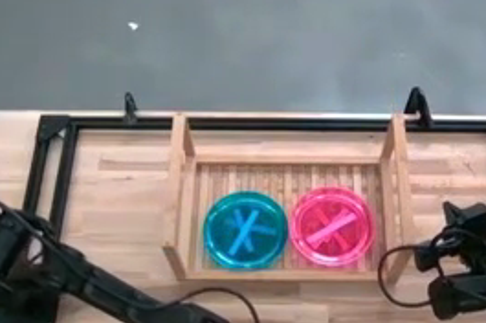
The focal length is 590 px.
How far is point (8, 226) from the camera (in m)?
0.682
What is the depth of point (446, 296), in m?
0.812
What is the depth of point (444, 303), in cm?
81.5
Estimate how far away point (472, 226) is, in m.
0.843
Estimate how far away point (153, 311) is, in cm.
74.0
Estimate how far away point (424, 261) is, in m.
0.897
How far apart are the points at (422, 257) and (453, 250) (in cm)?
5.7
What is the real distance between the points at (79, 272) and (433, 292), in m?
0.485
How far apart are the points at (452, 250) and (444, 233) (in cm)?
2.8
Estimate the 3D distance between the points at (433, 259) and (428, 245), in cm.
2.7
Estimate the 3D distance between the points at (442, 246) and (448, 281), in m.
0.111
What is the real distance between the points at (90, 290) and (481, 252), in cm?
55.2
